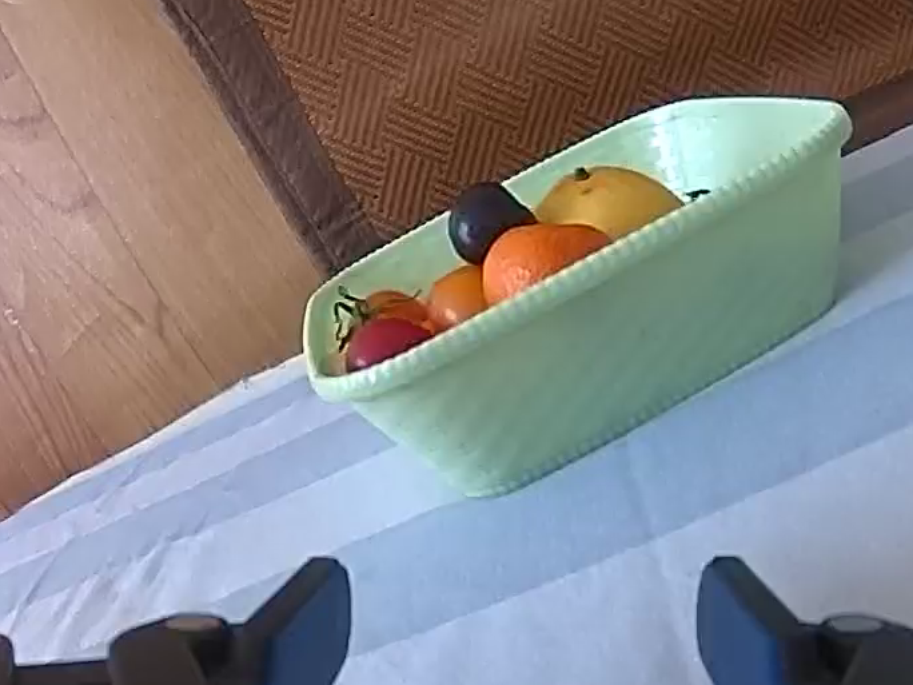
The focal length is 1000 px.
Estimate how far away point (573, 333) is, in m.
0.259
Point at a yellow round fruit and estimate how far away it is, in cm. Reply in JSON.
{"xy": [612, 199], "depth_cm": 29.8}
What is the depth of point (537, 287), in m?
0.250
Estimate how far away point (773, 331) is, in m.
0.284
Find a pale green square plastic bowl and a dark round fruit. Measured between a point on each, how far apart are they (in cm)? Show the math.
Pale green square plastic bowl: at (605, 345), depth ≈ 26.4 cm
Dark round fruit: at (486, 211), depth ≈ 29.1 cm
Offset across the image ≈ 5.1 cm
Depth offset = 29.1 - 26.4 = 2.7 cm
Total distance = √(offset across the image² + depth offset²) = √(5.1² + 2.7²) = 5.8 cm
